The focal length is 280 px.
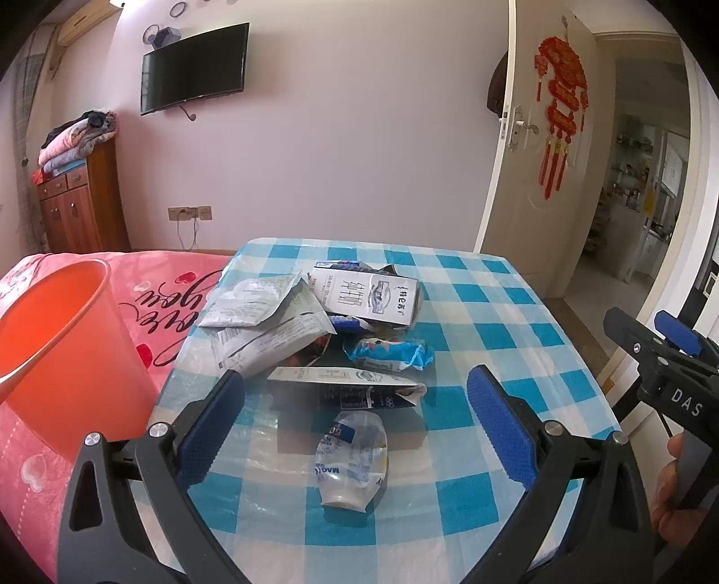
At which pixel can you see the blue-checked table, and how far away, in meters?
(489,324), 0.387 meters

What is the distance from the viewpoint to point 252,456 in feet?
0.668

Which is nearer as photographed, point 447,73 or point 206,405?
point 206,405

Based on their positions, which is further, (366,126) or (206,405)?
(366,126)

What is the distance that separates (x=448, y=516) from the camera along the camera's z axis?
0.167 metres

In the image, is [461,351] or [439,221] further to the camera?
[439,221]

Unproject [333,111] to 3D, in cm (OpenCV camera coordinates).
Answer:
(-11.0, -93.0, 118.3)

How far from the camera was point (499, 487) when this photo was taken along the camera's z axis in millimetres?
185

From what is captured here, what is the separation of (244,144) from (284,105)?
30.8 centimetres

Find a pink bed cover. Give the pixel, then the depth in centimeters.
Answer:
(157, 292), 53.6 centimeters

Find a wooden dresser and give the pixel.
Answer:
(81, 202)

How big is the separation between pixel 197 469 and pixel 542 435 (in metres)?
0.103

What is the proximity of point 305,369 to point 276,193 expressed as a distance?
4.616ft

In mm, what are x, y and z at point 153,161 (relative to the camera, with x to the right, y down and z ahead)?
(-1280, -842, 1254)

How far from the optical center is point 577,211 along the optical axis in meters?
1.232

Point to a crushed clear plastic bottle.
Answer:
(352, 454)

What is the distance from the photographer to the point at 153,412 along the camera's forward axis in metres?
0.212

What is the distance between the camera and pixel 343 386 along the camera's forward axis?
0.732 ft

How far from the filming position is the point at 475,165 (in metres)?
1.320

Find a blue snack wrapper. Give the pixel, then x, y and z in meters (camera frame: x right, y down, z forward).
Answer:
(388, 353), at (0.035, 0.064, 0.287)

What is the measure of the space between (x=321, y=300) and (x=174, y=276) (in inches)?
20.06

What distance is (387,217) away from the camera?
1.517m

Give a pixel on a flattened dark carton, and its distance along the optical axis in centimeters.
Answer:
(346,386), 22.4 centimeters
